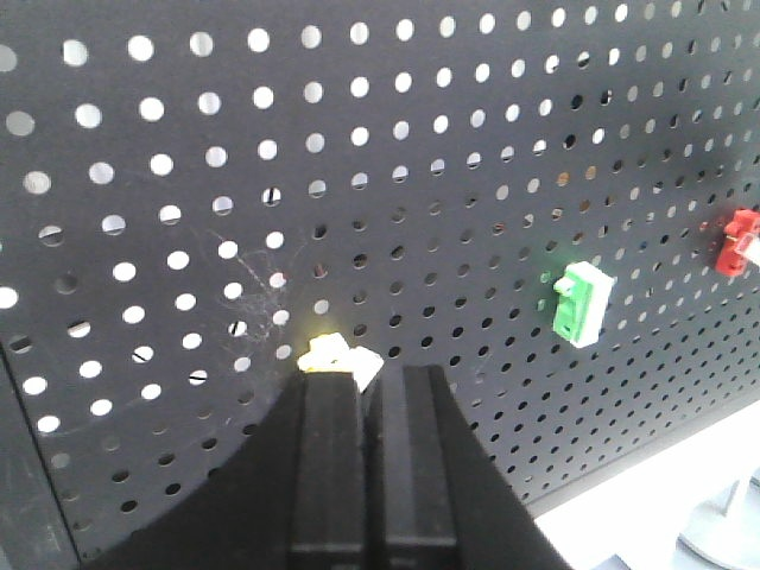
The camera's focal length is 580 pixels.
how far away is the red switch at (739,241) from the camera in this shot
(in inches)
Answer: 12.1 in
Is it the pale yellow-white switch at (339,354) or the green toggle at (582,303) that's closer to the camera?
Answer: the pale yellow-white switch
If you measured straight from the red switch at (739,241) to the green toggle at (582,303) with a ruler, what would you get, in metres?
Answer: 0.117 m
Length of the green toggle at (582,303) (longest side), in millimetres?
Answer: 37 mm
